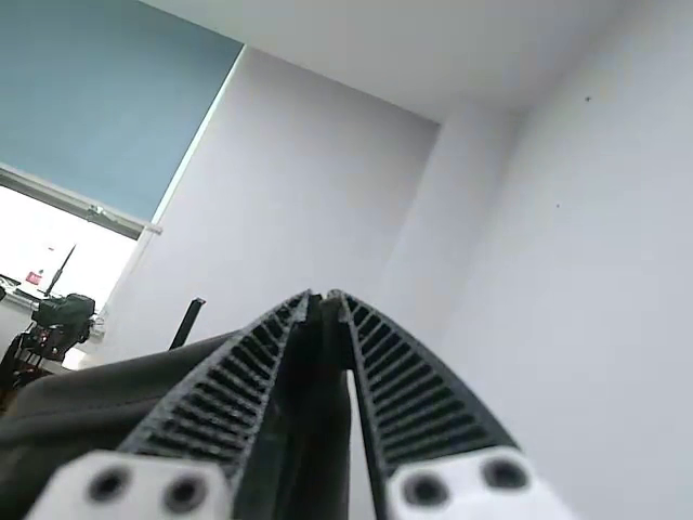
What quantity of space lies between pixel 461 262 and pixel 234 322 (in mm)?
1017

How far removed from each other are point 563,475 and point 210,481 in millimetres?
1155

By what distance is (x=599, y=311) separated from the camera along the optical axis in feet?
3.786

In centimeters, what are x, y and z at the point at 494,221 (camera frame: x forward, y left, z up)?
(202.0, -63.1, 12.7)

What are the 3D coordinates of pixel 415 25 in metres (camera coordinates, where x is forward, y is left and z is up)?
(2.061, -0.312, 0.948)

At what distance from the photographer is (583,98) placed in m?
1.759

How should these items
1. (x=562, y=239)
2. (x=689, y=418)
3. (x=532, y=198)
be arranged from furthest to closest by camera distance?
(x=532, y=198), (x=562, y=239), (x=689, y=418)

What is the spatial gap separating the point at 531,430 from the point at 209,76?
7.302 ft

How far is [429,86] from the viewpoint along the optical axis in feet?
7.630

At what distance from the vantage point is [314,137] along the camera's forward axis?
2.498m

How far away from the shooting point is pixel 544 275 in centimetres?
146.0

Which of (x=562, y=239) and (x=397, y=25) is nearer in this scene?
(x=562, y=239)

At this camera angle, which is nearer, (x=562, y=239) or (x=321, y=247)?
(x=562, y=239)

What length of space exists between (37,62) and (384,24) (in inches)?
70.30

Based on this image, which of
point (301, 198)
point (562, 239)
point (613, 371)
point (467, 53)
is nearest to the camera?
point (613, 371)

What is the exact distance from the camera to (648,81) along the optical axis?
140.0 cm

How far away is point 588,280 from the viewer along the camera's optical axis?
1249 millimetres

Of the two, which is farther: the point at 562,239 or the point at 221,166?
the point at 221,166

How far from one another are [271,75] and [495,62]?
1.149 m

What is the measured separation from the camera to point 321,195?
2399 millimetres

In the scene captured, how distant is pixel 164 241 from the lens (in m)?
2.291

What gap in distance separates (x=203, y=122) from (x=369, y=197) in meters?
0.917

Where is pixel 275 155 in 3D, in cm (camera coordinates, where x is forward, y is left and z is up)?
(245.2, 32.3, 48.4)
